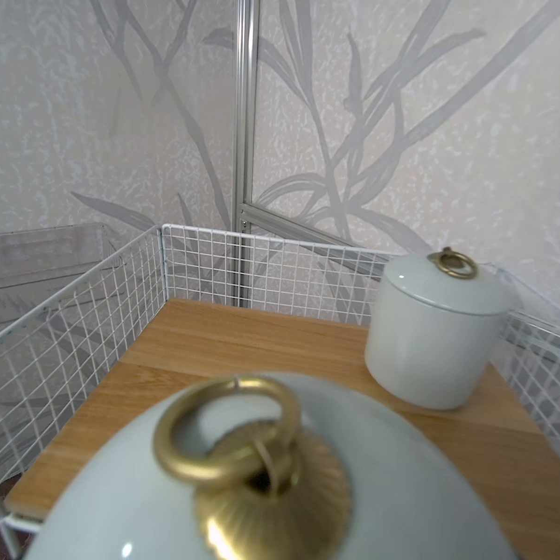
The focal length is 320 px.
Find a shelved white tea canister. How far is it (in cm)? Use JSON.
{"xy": [444, 304], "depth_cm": 17.6}
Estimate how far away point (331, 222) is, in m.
0.58
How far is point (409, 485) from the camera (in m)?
0.06
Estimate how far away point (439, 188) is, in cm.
42.6
